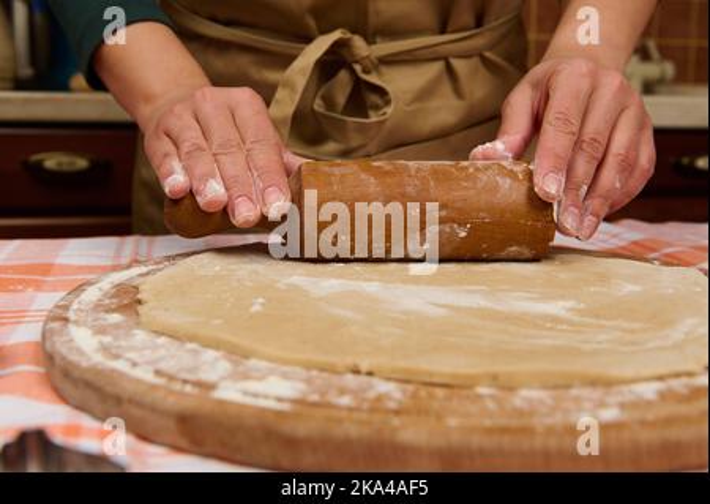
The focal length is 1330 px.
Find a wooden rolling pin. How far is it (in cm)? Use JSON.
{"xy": [455, 187], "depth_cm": 90.2}
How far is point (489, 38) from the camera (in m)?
1.121
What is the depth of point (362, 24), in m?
1.086
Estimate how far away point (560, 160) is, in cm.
92.4
